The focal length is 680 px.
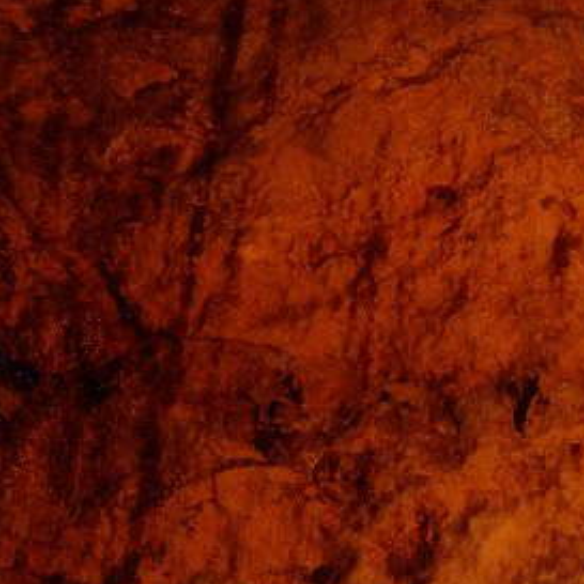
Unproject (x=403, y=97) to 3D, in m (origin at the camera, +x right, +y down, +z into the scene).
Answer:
(0.25, -0.42, 1.51)

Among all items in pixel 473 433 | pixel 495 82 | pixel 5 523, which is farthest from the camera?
pixel 495 82

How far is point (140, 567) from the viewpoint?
1.33 meters

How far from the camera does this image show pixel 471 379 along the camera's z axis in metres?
1.34

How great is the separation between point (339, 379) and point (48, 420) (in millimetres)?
573

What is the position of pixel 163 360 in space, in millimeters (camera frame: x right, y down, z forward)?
(-243, 140, 1415)

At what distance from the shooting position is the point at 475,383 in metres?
1.34

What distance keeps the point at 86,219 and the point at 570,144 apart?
1041 mm

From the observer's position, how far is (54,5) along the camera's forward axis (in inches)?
61.1

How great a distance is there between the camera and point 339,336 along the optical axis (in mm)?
1397

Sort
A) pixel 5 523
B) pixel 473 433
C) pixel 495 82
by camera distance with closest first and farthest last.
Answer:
1. pixel 473 433
2. pixel 5 523
3. pixel 495 82

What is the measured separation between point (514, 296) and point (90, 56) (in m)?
1.01

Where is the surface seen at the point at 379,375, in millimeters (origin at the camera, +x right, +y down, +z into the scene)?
(184, 171, 1373)

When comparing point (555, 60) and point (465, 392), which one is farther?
point (555, 60)

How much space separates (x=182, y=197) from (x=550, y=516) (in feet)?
3.21

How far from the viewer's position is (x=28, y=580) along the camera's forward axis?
1.36 metres

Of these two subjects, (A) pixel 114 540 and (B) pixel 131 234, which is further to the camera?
(B) pixel 131 234

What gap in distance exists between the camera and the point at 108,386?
1.42m

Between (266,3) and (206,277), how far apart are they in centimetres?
64

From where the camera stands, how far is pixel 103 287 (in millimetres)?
1458

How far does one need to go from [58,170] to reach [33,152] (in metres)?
0.06

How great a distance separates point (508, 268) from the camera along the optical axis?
138 centimetres
